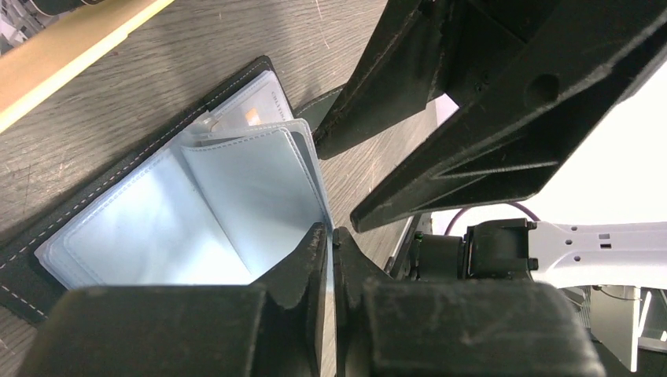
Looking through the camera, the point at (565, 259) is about 338 millimetres away.
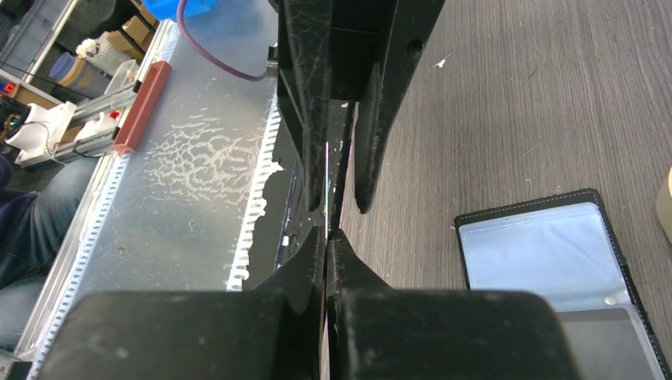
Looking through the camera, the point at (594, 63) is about 292 millimetres away.
